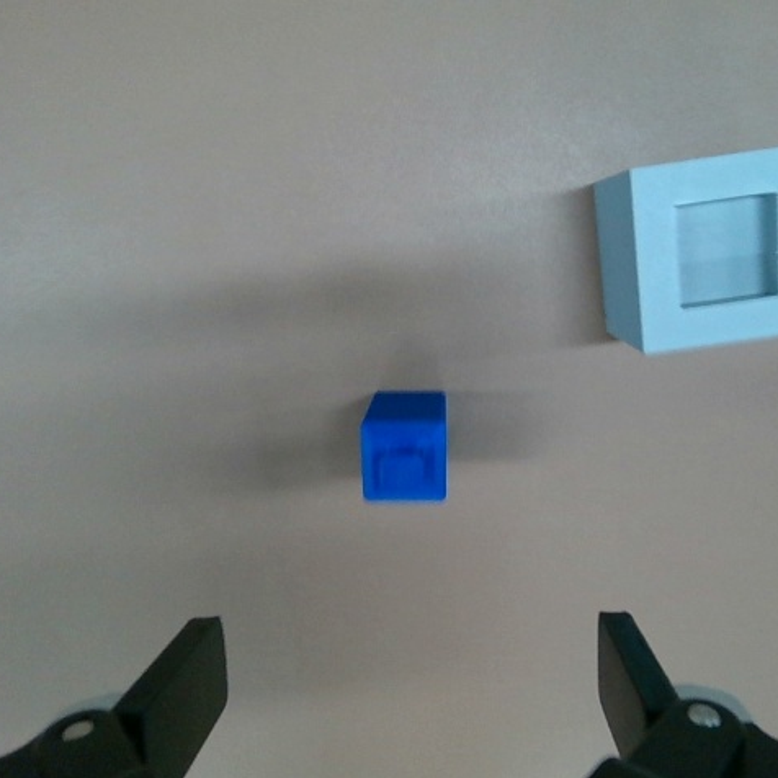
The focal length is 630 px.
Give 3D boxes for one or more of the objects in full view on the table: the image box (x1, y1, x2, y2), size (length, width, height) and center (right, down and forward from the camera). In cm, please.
blue cube: [360, 391, 448, 502]; [4.5, 4.3, 7.6]; [1.1, 2.7, 35.4] cm

